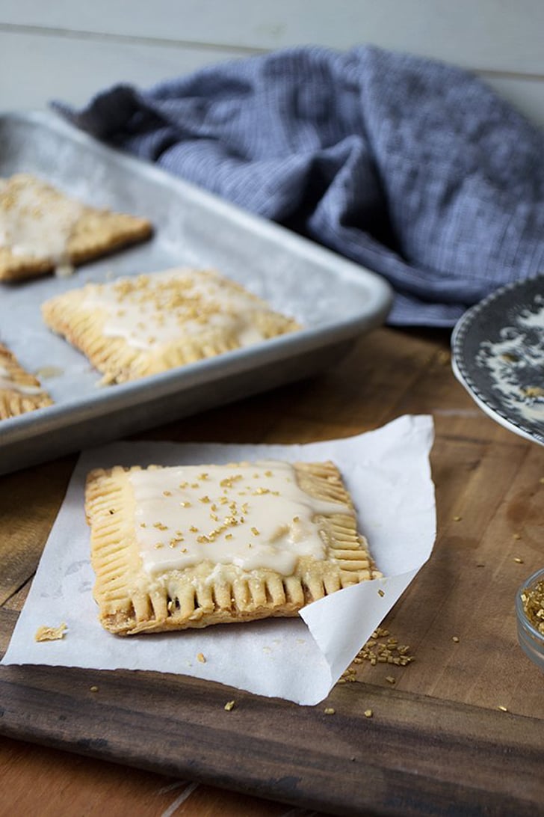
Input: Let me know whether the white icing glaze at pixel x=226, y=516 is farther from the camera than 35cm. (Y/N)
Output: Y
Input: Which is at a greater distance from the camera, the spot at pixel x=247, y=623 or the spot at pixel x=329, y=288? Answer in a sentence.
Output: The spot at pixel x=329, y=288 lies farther out.
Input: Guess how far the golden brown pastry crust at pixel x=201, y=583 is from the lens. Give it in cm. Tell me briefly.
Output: Looks like 64.0cm.
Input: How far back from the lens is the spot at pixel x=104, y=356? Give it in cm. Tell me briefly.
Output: Depth: 81.7cm.
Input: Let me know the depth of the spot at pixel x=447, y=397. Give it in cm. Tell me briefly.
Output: 82.8cm.
